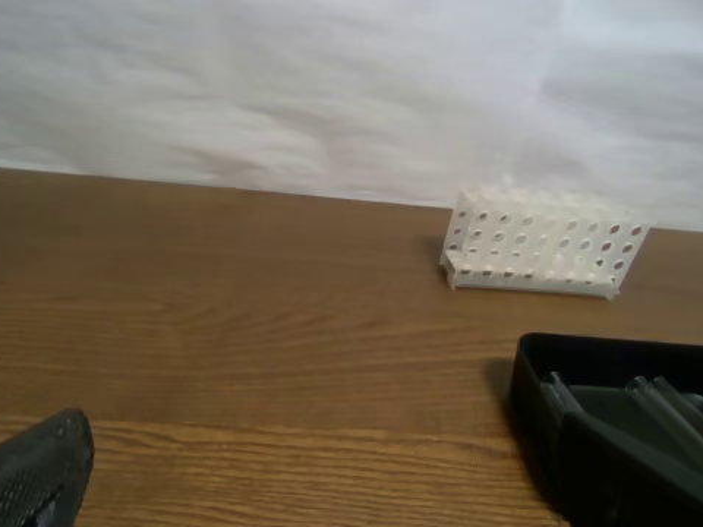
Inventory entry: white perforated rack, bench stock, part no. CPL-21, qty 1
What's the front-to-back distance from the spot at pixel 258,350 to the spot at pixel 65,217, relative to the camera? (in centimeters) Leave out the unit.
12.8
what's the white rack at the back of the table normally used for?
It's normally used to hold test tubes upright.
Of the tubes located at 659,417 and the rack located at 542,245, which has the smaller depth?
tubes
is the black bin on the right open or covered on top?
The black bin is open on top.
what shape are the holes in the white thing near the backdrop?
The holes are round.
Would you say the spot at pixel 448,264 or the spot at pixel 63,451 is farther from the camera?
spot at pixel 448,264
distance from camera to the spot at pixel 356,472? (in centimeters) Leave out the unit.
28.4
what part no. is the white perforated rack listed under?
Part no. CPL-21
